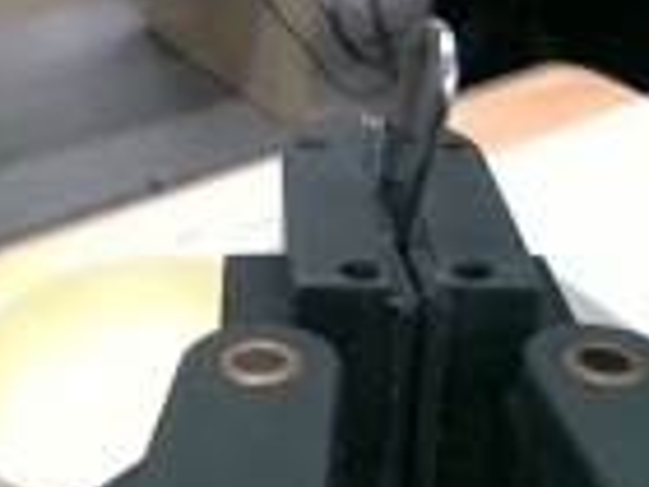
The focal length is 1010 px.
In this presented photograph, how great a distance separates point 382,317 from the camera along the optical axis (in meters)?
0.083

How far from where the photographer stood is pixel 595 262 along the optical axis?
0.488 meters

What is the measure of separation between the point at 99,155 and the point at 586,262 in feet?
4.460

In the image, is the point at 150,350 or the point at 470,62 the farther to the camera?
the point at 470,62

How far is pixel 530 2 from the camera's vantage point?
1564 mm

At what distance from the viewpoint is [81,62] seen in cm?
203.6

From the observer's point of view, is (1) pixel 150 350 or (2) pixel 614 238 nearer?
(1) pixel 150 350

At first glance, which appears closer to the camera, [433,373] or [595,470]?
[595,470]

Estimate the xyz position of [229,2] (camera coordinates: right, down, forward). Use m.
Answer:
(-0.181, -0.456, 1.863)

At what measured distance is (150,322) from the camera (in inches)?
14.63

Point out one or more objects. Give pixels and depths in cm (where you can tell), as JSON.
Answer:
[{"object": "thin metal spoon", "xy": [424, 85]}, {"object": "bowl", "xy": [76, 364], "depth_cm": 36.2}]

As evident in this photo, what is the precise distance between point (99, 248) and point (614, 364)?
0.448 metres

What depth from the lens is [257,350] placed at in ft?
0.245

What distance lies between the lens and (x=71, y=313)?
35.9 centimetres

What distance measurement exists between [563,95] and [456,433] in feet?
2.018

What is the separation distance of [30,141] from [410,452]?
177.2cm

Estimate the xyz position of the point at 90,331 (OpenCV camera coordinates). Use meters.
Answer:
(-0.085, 0.031, 0.364)

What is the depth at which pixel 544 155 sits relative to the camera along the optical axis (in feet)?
1.866
